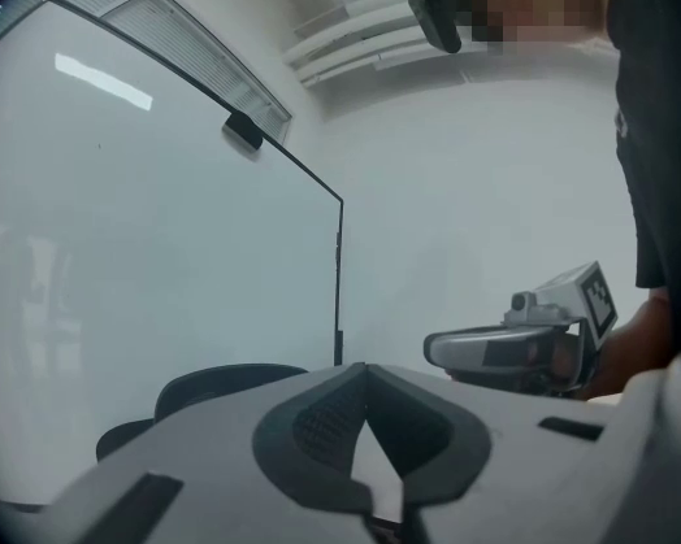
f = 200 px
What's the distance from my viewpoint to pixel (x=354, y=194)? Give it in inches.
42.9

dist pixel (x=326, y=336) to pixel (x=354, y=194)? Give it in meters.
0.798

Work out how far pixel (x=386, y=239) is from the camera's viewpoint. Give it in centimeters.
95.3

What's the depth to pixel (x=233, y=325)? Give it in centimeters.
43.9

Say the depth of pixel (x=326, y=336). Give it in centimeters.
73.1

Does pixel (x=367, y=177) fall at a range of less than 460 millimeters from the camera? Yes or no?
no

